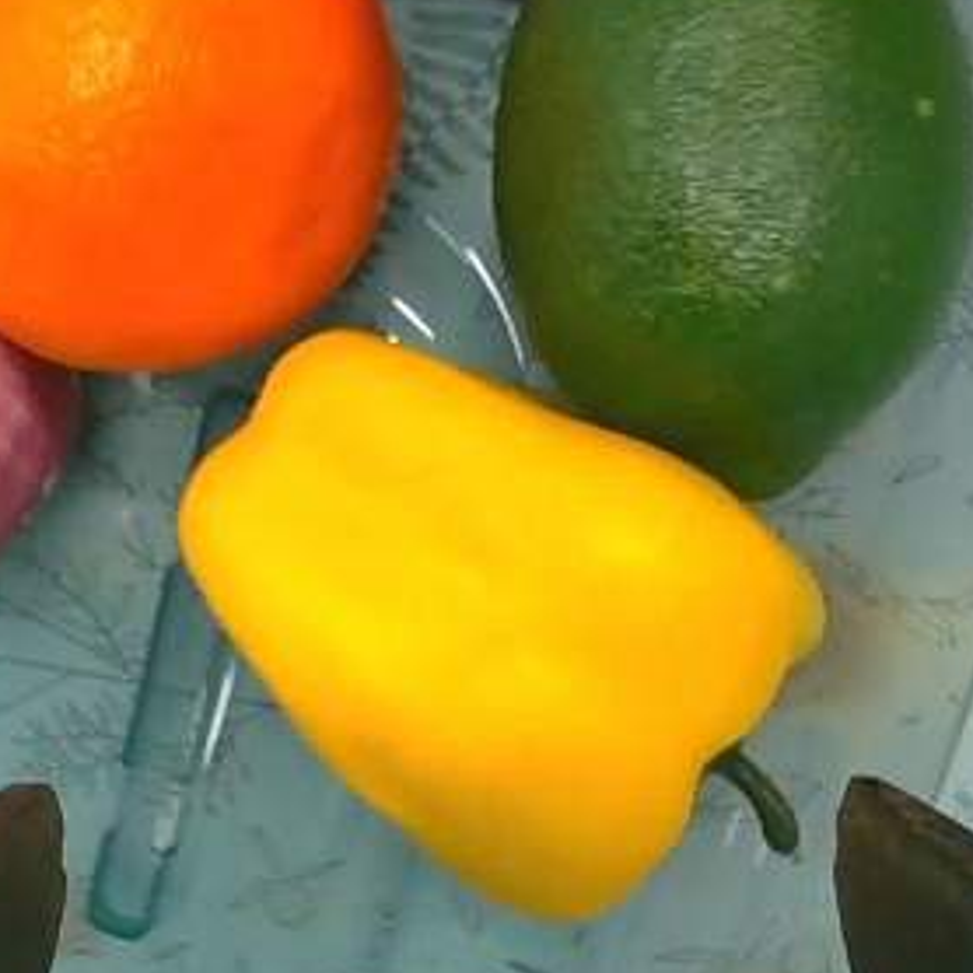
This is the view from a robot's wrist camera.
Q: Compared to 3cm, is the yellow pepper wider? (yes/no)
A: Yes.
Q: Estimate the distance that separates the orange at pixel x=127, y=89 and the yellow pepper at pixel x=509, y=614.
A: 8.0cm.
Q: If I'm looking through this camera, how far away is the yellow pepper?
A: 17.6cm.
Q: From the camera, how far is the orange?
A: 16.6cm.
